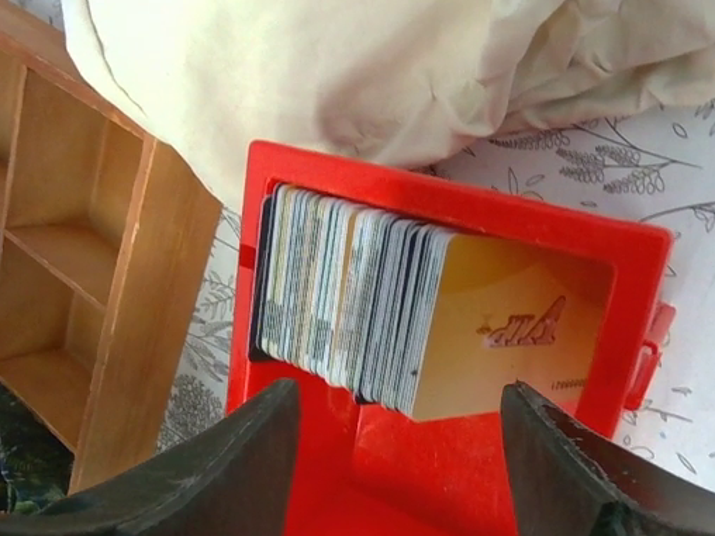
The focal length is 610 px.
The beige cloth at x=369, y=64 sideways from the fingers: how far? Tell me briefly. Looks like 1.0 centimeters left.
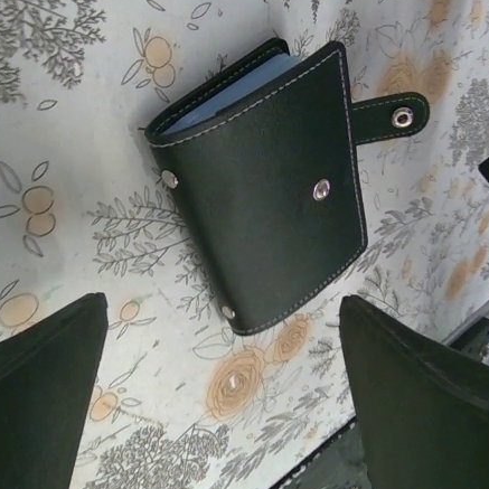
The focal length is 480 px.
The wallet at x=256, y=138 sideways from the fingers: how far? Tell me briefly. Looks like 1.1 centimeters right.
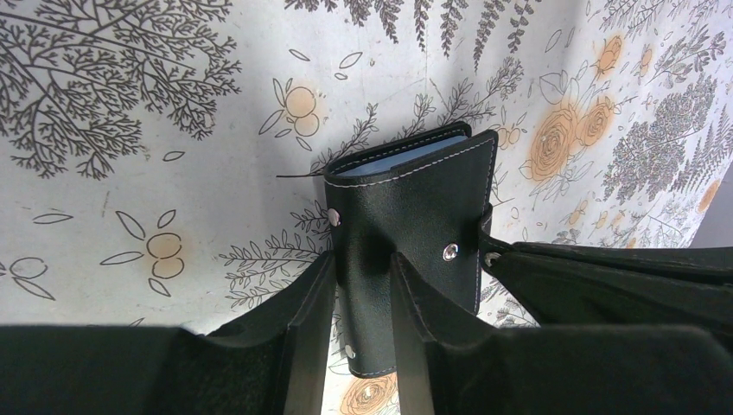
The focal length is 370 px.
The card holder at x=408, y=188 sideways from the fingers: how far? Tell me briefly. Looks like 1.6 centimeters right.
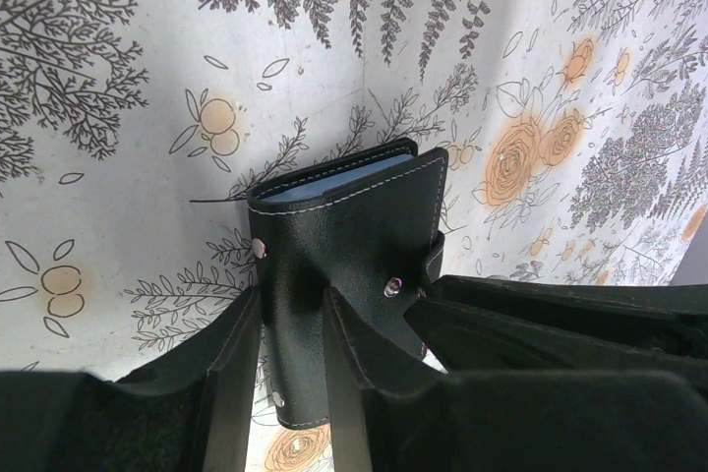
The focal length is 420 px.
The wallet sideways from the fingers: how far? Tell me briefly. Looks like 1.7 centimeters right.
